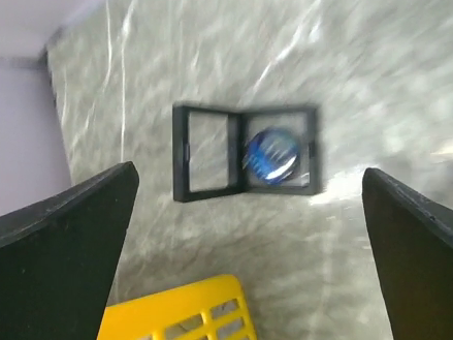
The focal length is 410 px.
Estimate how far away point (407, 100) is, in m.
0.28
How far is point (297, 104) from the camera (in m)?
0.33
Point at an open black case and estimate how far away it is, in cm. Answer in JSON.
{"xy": [208, 164], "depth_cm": 36.5}
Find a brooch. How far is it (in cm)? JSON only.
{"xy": [272, 156], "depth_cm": 31.9}
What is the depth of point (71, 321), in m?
0.10
